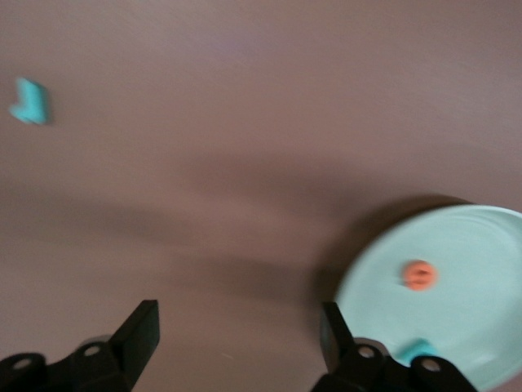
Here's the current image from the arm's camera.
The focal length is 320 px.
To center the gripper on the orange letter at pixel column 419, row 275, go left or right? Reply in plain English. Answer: That's right.
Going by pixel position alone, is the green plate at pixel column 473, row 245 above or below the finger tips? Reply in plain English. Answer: The green plate at pixel column 473, row 245 appears above the finger tips in the picture.
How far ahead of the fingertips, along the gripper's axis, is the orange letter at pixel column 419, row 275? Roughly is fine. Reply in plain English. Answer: Around 10 centimeters to go.
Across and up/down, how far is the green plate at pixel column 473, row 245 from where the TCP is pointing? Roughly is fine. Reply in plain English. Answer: Correction is 19 centimeters to the right and 1 centimeter up.
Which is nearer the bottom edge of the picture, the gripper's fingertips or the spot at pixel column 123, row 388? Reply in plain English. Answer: The spot at pixel column 123, row 388 is nearer the bottom of the picture than the gripper's fingertips.
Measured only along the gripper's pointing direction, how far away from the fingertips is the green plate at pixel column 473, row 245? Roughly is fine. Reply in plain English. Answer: About 10 centimeters along the axis.
